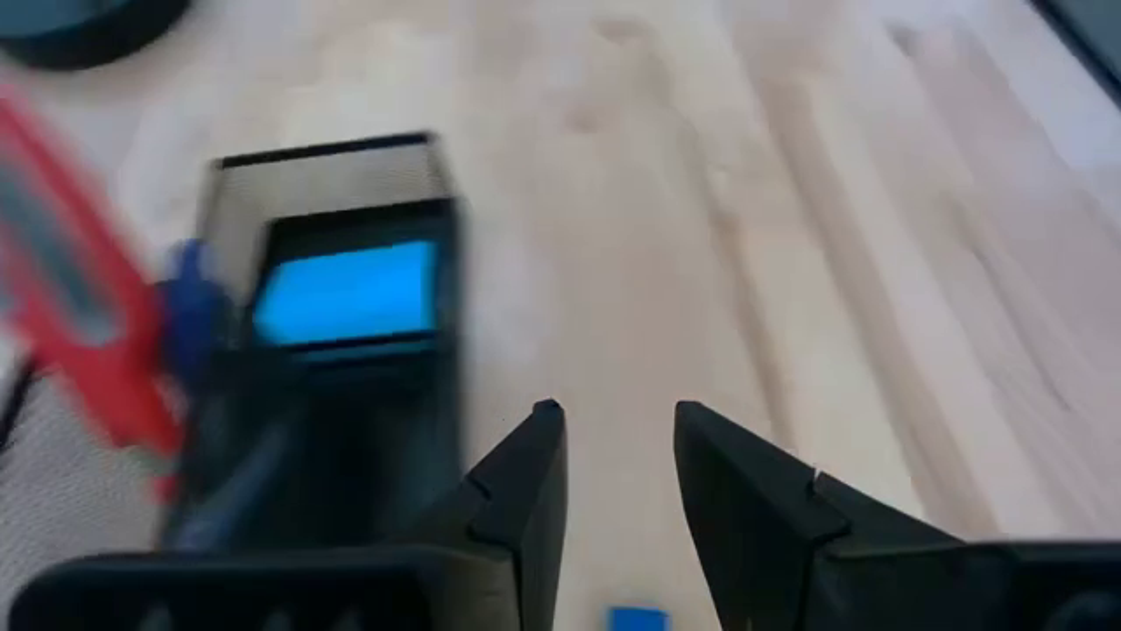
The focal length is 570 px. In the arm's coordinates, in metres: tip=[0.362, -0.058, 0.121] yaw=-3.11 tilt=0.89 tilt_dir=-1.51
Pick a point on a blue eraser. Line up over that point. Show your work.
Blue eraser: pixel (356, 295)
Going straight down, the gripper lands at: (604, 544)
Gap right in the image ~ -0.117 m
Gap up in the image ~ 0.112 m
Image right, in the arm's axes = (cos(yaw), sin(yaw)) = (cos(-3.11), sin(-3.11)) = (-1.000, -0.032)
Image up, in the arm's axes = (-sin(yaw), cos(yaw)) = (0.032, -1.000)
Move = gap right * image right + gap up * image up = -0.117 * (-1.000, -0.032) + 0.112 * (0.032, -1.000) = (0.121, -0.108) m
Goal = tip + move = (0.362, -0.058) + (0.121, -0.108) = (0.483, -0.166) m
Length of the move = sqrt(0.121**2 + (-0.108)**2) = 0.162 m
Lined up to begin with (within 0.02 m)? 0.162 >= 0.02, so no
